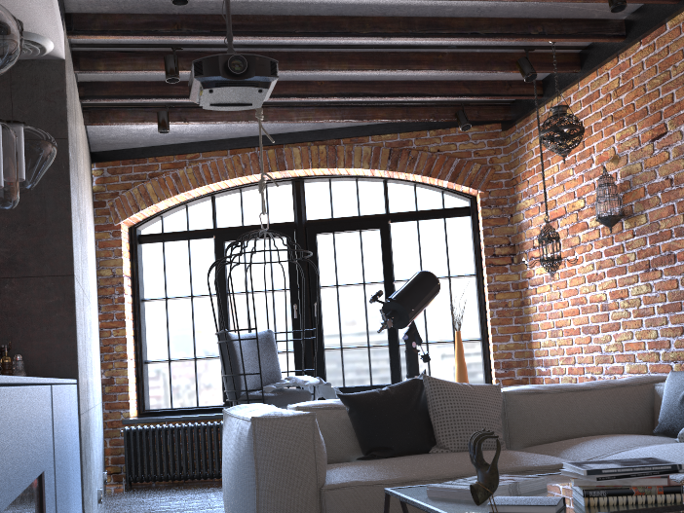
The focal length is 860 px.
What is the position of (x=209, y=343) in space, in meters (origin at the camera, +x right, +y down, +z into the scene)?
(-6.87, 4.48, 44.15)

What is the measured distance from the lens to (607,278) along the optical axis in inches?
218

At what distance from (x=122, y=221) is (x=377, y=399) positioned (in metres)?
3.69

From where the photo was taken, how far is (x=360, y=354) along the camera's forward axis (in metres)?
44.5

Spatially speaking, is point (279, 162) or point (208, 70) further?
point (279, 162)

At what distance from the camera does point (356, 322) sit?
1758 inches

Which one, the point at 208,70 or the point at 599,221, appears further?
the point at 599,221

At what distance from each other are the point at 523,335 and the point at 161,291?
39.0 meters

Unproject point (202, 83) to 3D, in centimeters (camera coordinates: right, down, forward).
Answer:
(-66, -82, 410)

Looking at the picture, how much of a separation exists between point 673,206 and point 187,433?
3.77 metres

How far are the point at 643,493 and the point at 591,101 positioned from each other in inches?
150

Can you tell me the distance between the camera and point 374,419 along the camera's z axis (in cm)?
396

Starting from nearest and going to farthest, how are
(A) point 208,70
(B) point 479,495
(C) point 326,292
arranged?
(B) point 479,495
(A) point 208,70
(C) point 326,292

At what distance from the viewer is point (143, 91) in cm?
551

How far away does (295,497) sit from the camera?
3280 mm

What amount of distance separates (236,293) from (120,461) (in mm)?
1656

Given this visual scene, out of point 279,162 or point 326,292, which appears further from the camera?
point 326,292

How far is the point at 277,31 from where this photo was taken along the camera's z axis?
4.69 metres

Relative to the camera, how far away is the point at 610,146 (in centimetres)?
546

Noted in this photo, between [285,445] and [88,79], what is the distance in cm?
313

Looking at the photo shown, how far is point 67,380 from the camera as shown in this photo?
11.4 ft

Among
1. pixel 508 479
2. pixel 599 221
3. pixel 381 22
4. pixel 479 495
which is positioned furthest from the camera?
pixel 599 221

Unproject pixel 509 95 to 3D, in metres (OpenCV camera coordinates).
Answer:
(1.15, -1.11, 6.11)
